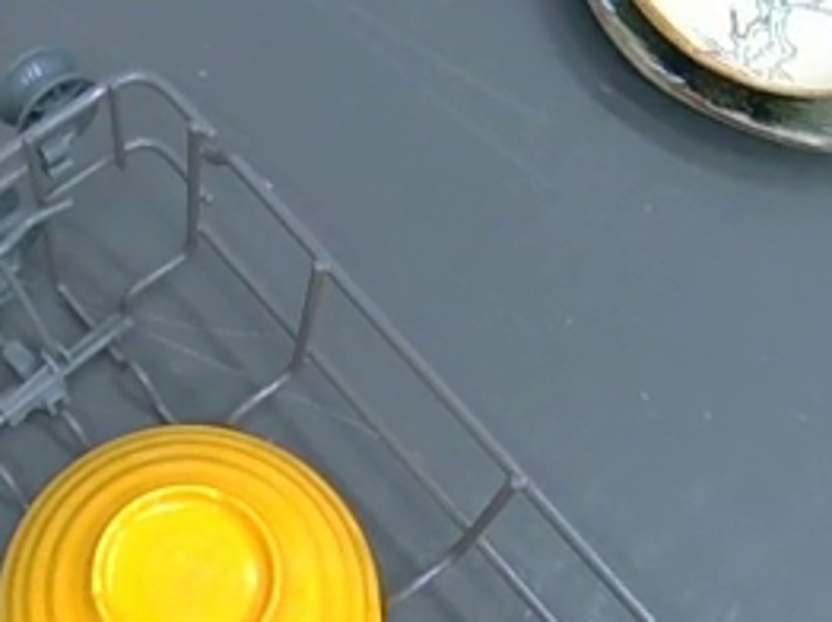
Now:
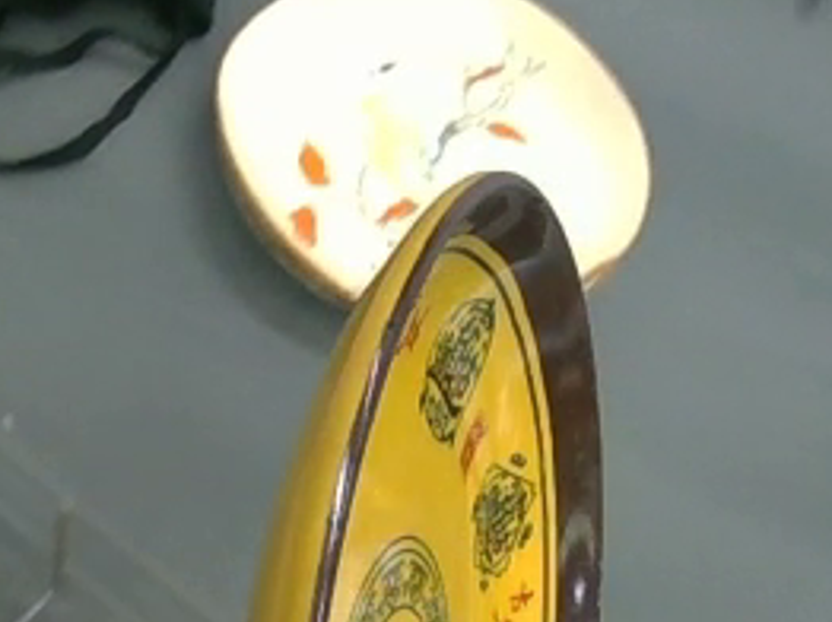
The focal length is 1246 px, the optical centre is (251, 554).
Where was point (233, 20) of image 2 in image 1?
out of view
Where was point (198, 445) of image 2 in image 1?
[476, 242]
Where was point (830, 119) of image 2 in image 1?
out of view
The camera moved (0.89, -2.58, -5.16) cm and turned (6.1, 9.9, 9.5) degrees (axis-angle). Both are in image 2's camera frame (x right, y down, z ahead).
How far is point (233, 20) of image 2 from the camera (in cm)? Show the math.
In image 1: out of view, so can't triangulate
Estimated depth ≈ 62.0 cm
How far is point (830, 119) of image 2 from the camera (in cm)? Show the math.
In image 1: out of view, so can't triangulate
Estimated depth ≈ 65.9 cm
